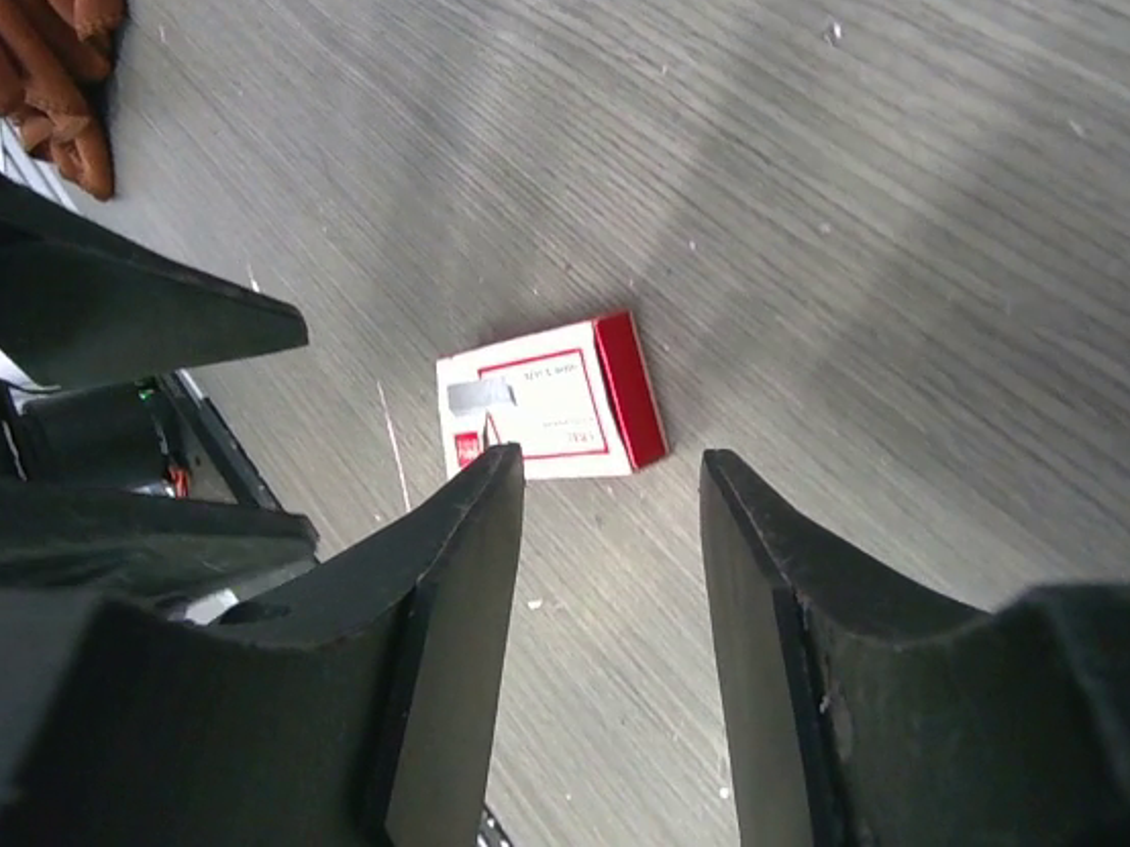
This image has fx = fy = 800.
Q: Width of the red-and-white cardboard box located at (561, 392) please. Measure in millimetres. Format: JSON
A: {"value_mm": 36}
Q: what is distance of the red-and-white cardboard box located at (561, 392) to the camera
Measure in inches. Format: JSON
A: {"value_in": 7.7}
